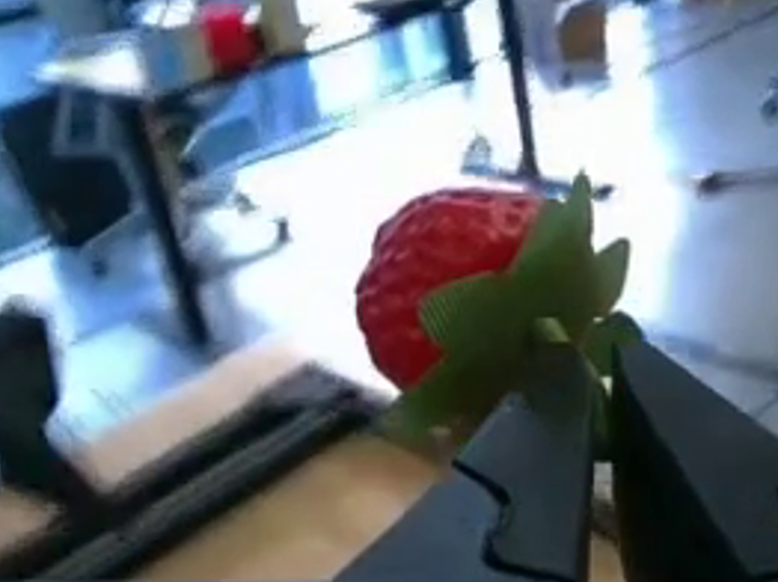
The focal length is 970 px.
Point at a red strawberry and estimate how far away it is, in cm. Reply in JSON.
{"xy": [449, 239], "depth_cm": 12.6}
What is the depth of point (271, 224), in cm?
344.0
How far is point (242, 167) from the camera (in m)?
3.919
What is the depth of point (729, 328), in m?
2.387
